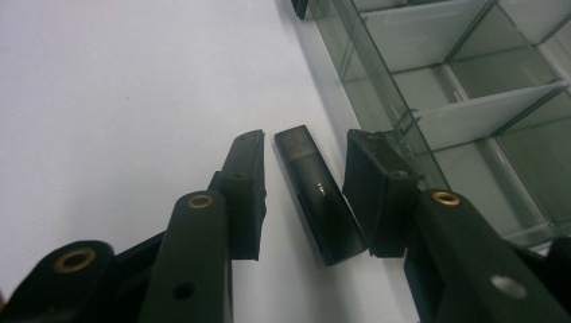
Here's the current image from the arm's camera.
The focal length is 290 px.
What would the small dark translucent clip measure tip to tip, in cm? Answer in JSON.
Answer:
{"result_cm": 6.0}
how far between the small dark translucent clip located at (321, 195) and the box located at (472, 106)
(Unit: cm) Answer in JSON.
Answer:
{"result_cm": 6.4}
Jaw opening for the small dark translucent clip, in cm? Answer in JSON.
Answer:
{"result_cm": 1.8}
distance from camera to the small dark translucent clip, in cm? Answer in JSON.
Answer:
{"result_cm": 12.1}
